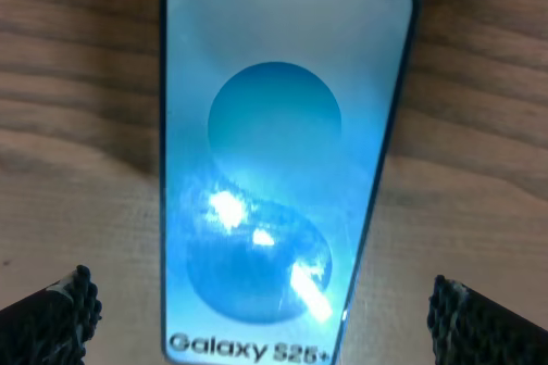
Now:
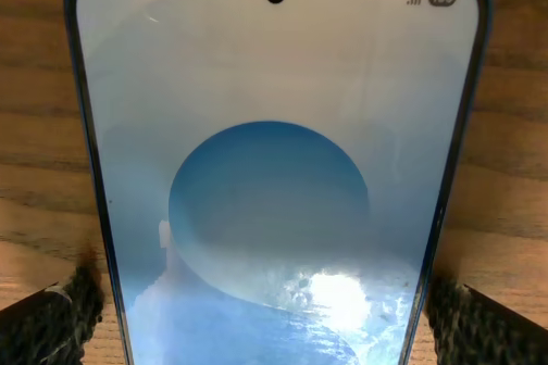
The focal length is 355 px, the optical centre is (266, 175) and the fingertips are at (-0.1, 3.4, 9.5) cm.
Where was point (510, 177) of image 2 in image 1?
[437, 120]
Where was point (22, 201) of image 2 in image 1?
[102, 114]
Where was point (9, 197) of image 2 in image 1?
[93, 110]
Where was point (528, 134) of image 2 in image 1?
[448, 90]
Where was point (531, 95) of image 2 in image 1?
[449, 63]
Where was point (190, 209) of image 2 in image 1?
[224, 119]
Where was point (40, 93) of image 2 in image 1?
[128, 36]
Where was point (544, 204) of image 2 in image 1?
[459, 142]
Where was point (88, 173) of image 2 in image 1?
[154, 94]
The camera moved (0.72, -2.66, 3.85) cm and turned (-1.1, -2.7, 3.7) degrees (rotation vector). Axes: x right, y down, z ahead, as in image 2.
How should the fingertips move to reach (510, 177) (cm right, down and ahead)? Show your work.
Same point in image 1: (437, 120)
Lens distortion: small
With the camera's turn undone = (437, 120) rotated by (1.1, 2.7, -3.7) degrees = (454, 100)
Disparity in y = 100 - 177 = -77 px
Pixels from centre = 100 - 175 = -75 px
Depth = (focal length * move down - pixels from centre * move ahead) / disparity = (355 * (-2.66) - (-75) * 3.85) / (-77) = (-944.3 - (-288.75)) / (-77) = -655.55 / (-77) = 8.5 cm
Right of the camera = (x - centre x) * depth / focal length = (510 - 266) * 8.5 / 355 = 5.8 cm
Down from the camera = (y - centre y) * depth / focal length = (177 - 175) * 8.5 / 355 = 0.0 cm
Offset = (right, down, depth) - fingertips = (5.8, 0.0, 8.5) - (-0.1, 3.4, 9.5) = (5.9, -3.4, -1.0) cm
Between the fingers? no
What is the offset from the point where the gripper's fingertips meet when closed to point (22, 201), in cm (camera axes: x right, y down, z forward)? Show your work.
Same point in image 1: (102, 114)
Lens distortion: small
With the camera's turn undone = (102, 114) rotated by (1.1, 2.7, -3.7) degrees = (118, 118)
Disparity in x = 118 - 22 = 96 px
Pixels from centre = 118 - 266 = -148 px
Depth = (focal length * move right - pixels from centre * move ahead) / disparity = (355 * 0.72 - (-148) * 3.85) / 96 = (255.6 - (-569.8)) / 96 = 825.4 / 96 = 8.6 cm
Right of the camera = (x - centre x) * depth / focal length = (22 - 266) * 8.6 / 355 = -5.9 cm
Down from the camera = (y - centre y) * depth / focal length = (201 - 175) * 8.6 / 355 = 0.6 cm
Offset = (right, down, depth) - fingertips = (-5.9, 0.6, 8.6) - (-0.1, 3.4, 9.5) = (-5.8, -2.8, -0.9) cm
Between the fingers? no
